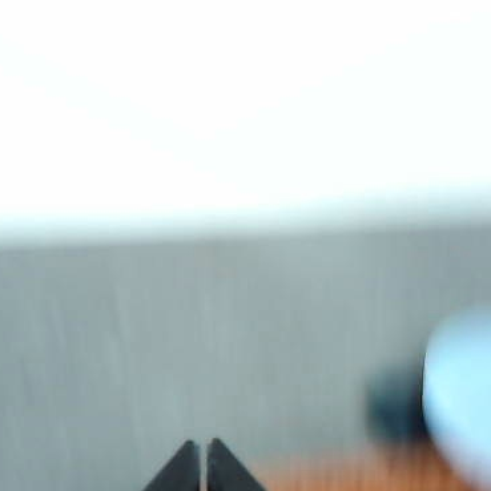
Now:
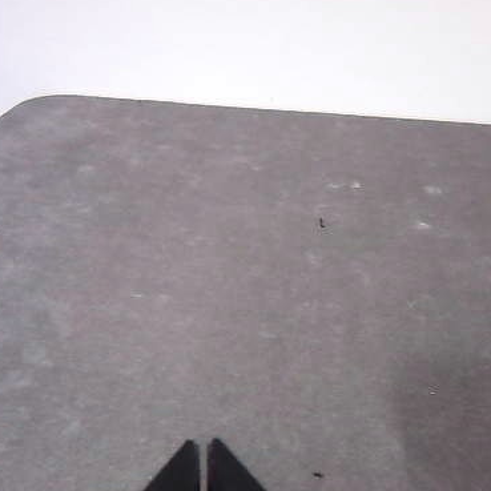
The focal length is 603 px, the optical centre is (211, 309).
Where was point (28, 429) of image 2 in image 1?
out of view
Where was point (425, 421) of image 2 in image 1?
out of view
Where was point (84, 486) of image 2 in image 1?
out of view
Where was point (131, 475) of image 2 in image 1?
out of view
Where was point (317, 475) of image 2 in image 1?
out of view
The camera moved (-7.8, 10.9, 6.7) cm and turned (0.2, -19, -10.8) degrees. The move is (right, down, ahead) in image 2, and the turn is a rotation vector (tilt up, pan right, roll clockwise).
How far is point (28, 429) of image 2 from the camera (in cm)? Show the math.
Match in image 1: out of view, so can't triangulate
Depth ≈ 28.8 cm
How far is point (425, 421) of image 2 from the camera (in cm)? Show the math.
Match in image 1: out of view, so can't triangulate
Depth ≈ 30.1 cm
